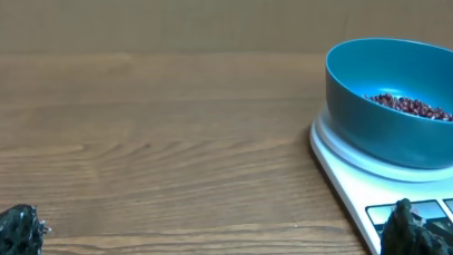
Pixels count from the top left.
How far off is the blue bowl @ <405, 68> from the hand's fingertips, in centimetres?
38.3 cm
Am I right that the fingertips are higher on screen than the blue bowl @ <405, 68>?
no
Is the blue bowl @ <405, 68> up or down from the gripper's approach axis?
down
